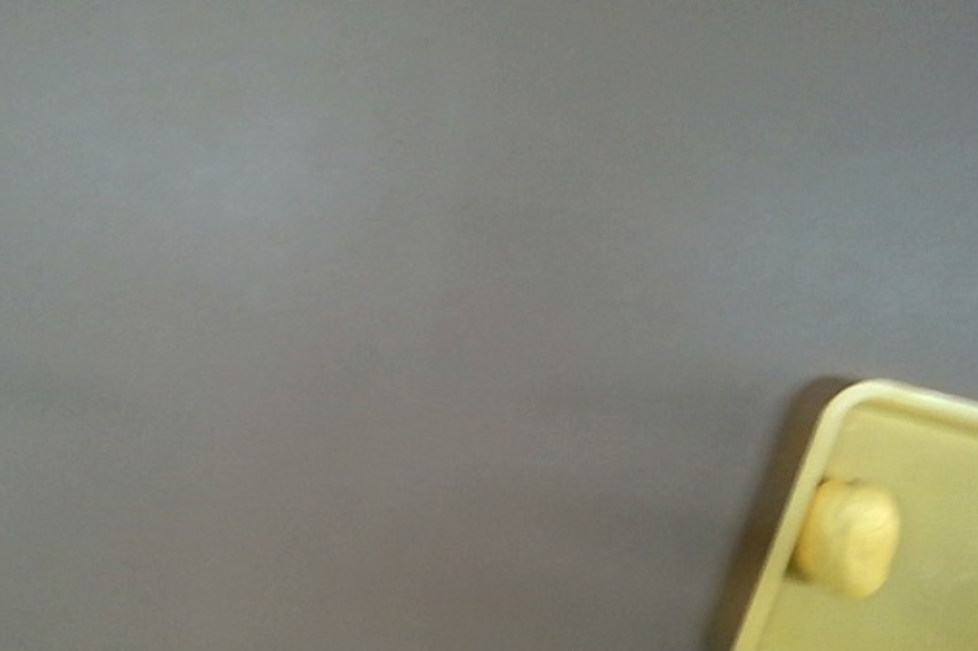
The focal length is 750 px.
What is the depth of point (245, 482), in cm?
62.9
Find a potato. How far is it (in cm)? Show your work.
Pixel: (848, 536)
Endpoints: (831, 590), (867, 484)
Size in pixels = √((867 - 831)² + (590 - 484)²) = 112 px
True size ≈ 8.4 cm
Distance = focal length · true size / size in pixels = 750 · 8.4 / 112 = 56.2 cm
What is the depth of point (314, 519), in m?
0.628
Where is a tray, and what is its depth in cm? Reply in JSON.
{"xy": [921, 632], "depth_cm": 58.8}
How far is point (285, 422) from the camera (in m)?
0.615
